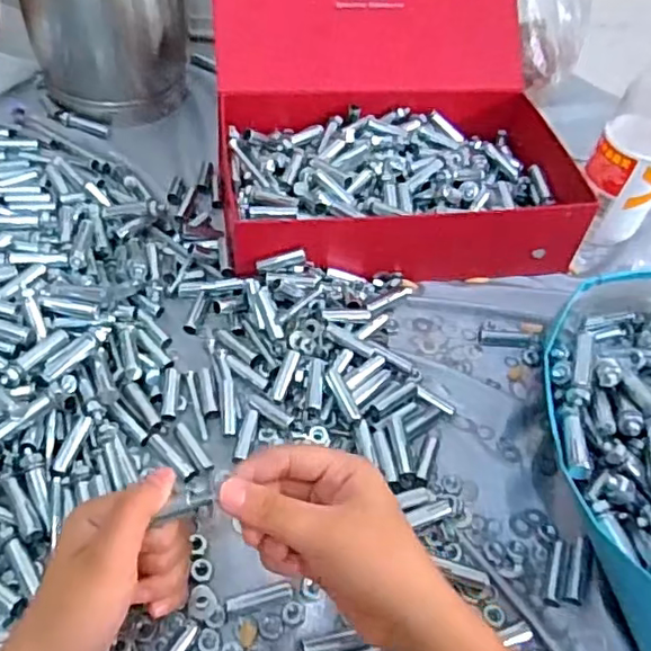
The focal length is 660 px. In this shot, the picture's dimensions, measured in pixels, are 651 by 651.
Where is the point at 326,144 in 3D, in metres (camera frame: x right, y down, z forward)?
(0.000, -0.166, 0.605)

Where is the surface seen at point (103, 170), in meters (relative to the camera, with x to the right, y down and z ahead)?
(-0.208, -0.145, 0.602)

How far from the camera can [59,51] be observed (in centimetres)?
62.2

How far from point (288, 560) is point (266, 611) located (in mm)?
77

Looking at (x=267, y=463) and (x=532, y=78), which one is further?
(x=532, y=78)

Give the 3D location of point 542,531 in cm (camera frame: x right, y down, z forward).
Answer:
(14.0, 13.4, 44.4)

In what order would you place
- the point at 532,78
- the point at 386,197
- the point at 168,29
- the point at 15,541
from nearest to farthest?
the point at 15,541, the point at 386,197, the point at 168,29, the point at 532,78

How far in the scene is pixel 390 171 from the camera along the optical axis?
22.74 inches

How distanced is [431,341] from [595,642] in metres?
0.232

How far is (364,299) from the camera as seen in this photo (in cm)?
53.6

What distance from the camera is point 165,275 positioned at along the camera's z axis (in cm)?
52.2

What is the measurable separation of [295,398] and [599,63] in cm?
80.0

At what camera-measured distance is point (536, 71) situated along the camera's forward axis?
733 mm

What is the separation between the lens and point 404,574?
31.1 centimetres

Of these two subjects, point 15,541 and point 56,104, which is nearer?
point 15,541

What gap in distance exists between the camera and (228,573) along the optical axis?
0.403 m

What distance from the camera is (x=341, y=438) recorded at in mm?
462

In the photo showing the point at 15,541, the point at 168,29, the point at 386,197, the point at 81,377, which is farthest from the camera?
the point at 168,29

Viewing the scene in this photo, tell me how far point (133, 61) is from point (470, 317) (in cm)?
41.1

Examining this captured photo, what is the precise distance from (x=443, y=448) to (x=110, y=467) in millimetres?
226

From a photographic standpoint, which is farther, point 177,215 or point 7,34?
point 7,34

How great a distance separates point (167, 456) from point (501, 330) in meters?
0.286

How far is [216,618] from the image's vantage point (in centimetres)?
38.0
